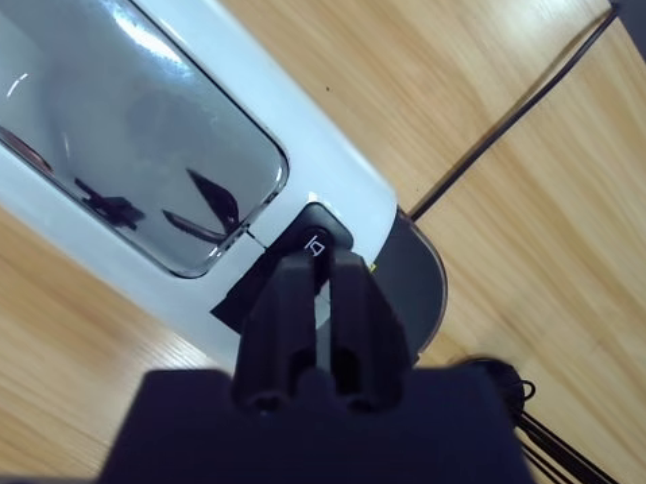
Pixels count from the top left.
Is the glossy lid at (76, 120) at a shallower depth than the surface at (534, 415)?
yes
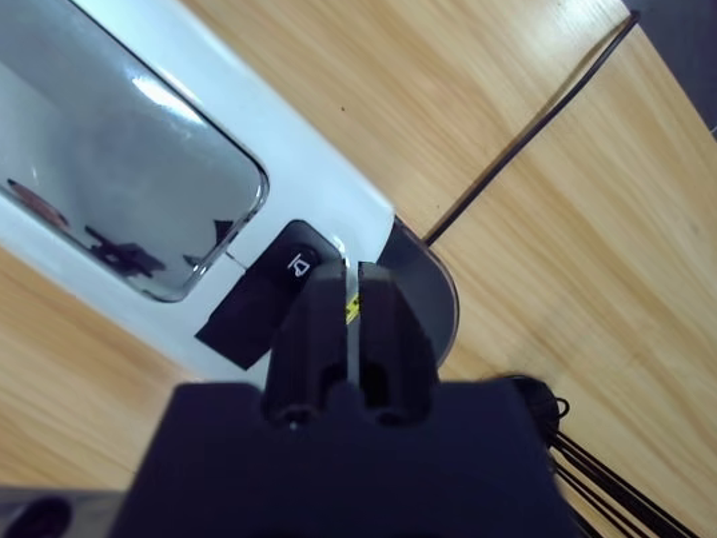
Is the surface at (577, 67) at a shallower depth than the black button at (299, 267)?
no
